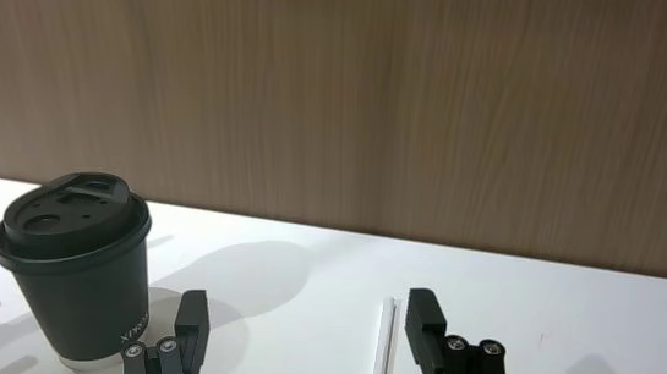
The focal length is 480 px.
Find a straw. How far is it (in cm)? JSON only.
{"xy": [383, 350], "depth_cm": 32.3}
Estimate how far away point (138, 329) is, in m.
0.312
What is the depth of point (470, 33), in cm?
34.4
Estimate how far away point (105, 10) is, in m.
0.429
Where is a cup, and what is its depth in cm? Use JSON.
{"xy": [81, 267], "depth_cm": 25.7}
